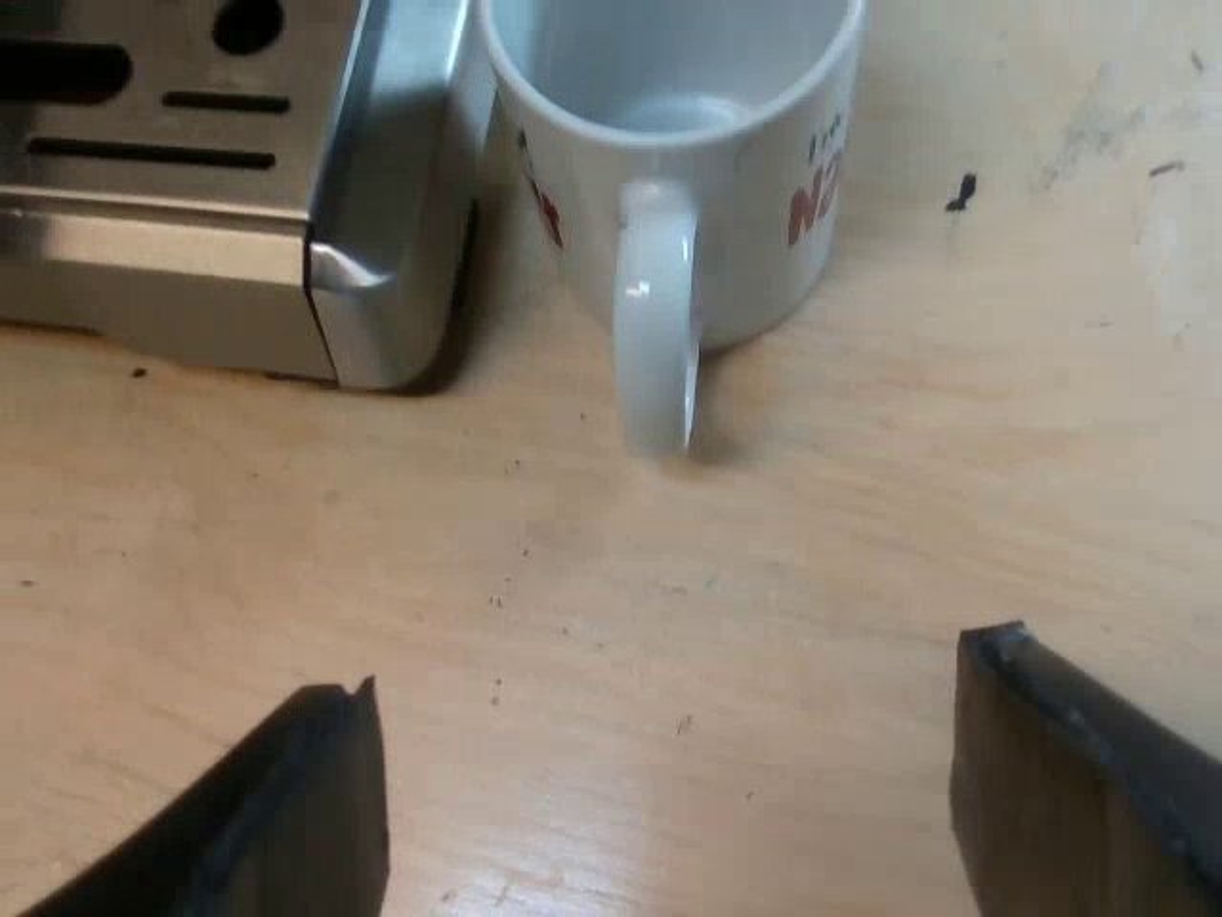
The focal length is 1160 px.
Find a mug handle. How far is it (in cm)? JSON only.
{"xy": [655, 325], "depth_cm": 24.0}
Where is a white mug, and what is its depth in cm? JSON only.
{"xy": [669, 153], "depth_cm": 23.3}
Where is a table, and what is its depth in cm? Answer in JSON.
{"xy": [573, 574], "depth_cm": 30.7}
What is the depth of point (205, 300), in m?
0.290
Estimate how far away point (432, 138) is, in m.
0.289
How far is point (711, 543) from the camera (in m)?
0.306
